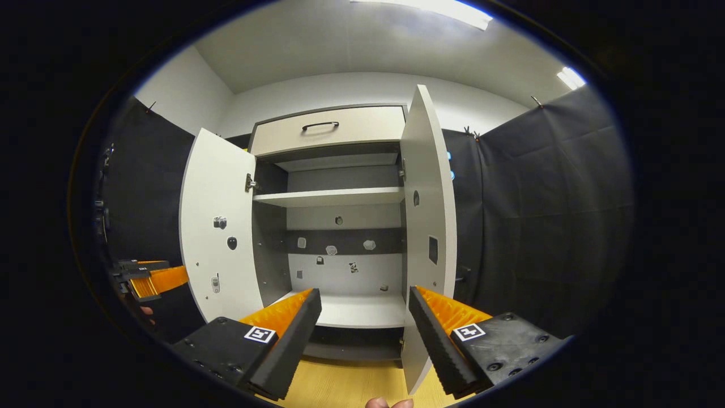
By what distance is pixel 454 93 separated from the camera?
1047mm

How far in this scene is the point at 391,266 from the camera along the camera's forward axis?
25.77 inches

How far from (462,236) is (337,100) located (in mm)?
1315

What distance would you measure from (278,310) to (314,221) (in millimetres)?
587

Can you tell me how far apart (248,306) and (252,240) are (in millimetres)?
218

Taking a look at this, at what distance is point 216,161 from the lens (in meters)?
0.287

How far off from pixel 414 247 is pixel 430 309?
0.240 m

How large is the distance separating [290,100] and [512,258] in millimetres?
1876

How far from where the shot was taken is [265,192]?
19.97 inches

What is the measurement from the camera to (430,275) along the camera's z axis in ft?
0.732

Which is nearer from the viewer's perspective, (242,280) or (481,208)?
(242,280)

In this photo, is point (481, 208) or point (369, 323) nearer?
point (369, 323)

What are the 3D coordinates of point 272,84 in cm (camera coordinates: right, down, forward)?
(-86.4, -132.5, 115.6)

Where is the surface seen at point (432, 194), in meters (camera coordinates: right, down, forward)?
(0.088, -0.020, 0.219)

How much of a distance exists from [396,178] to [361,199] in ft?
0.708

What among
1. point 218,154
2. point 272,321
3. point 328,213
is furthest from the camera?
point 328,213

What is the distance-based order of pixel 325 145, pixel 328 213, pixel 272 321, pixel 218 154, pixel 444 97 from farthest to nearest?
pixel 444 97
pixel 328 213
pixel 325 145
pixel 218 154
pixel 272 321

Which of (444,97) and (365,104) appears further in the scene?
(444,97)

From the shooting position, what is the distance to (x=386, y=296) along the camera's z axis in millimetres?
612

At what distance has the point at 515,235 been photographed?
2.081 feet

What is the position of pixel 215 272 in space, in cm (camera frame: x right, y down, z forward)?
(-32.2, 15.9, 27.0)

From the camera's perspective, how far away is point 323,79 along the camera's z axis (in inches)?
45.43

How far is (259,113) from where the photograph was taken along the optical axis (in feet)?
3.592
